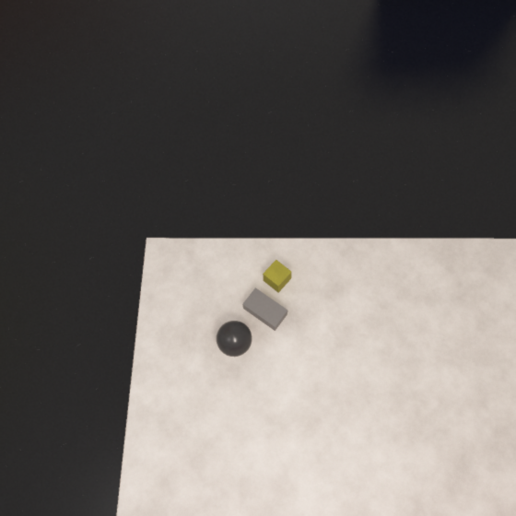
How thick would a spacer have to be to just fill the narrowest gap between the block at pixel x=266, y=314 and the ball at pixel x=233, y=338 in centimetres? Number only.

3

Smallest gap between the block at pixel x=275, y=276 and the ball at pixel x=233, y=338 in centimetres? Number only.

10

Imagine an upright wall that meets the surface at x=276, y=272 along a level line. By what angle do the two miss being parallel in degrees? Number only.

90

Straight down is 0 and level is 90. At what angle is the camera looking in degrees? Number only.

23

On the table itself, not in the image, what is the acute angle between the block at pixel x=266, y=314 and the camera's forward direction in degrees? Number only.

49

